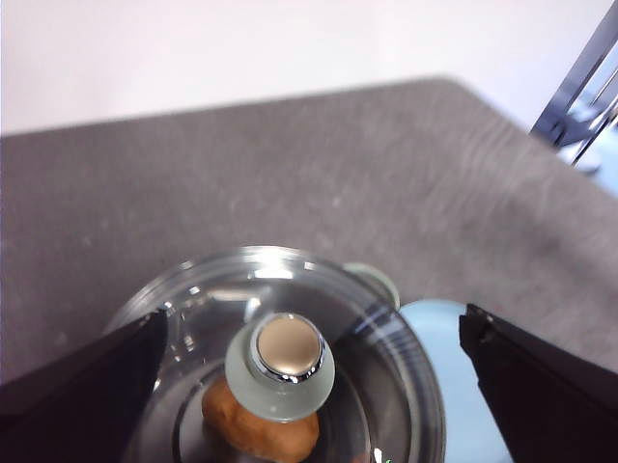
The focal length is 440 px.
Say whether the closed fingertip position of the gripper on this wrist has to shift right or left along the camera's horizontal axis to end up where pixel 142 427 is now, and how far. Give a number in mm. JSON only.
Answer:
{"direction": "left", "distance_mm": 27}

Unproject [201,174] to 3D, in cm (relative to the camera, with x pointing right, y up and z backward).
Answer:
(-16.8, 8.5, -64.3)

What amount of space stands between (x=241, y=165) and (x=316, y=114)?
8.91 inches

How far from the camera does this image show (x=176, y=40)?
647 mm

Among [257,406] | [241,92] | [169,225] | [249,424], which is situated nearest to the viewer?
[257,406]

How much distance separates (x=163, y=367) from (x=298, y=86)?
2.155 ft

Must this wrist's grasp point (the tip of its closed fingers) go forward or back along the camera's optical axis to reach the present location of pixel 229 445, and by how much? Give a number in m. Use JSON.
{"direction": "forward", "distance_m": 0.199}

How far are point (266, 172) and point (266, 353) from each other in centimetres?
44.9

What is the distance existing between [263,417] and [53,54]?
0.548 meters

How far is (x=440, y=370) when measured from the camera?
0.091 m

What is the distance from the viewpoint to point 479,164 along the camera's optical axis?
837 millimetres

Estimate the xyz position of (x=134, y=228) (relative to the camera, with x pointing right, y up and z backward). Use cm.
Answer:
(-22.6, 0.5, -54.8)

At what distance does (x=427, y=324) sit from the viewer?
1.762ft

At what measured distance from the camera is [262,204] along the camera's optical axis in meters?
0.629

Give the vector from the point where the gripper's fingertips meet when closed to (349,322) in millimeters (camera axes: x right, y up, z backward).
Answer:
(29, -53, -254)

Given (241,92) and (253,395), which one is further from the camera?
(241,92)

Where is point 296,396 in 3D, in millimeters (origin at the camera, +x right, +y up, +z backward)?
(-12, -102, -272)

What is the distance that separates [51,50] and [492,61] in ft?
3.480

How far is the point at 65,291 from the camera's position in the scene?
1.539 feet

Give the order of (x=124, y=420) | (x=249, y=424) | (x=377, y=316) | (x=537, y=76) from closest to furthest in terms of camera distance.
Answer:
1. (x=124, y=420)
2. (x=249, y=424)
3. (x=377, y=316)
4. (x=537, y=76)

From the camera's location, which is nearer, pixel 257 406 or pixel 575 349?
pixel 257 406

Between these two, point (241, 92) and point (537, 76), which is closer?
point (241, 92)

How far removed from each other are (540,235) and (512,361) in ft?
2.345

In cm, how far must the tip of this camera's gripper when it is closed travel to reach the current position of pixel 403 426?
25.1

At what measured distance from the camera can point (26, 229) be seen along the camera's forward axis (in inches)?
20.14

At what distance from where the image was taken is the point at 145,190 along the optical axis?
59.5 cm

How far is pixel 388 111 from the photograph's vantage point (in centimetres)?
90.5
